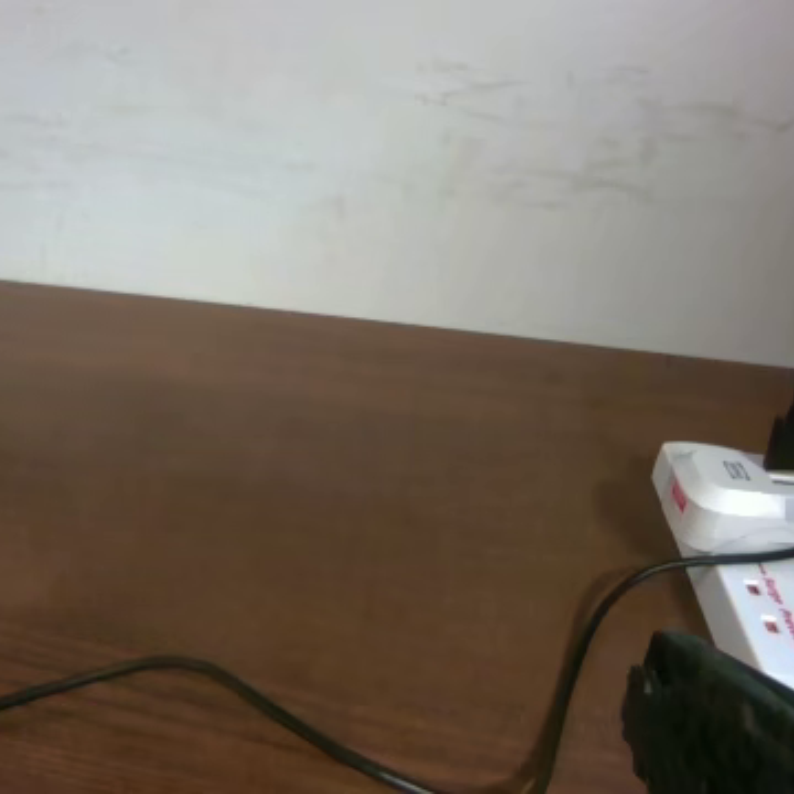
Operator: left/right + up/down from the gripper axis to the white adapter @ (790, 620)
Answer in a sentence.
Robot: It's 20.6 cm right and 14.1 cm down.
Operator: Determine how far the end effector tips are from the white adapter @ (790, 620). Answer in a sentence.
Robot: I estimate 29.8 cm.
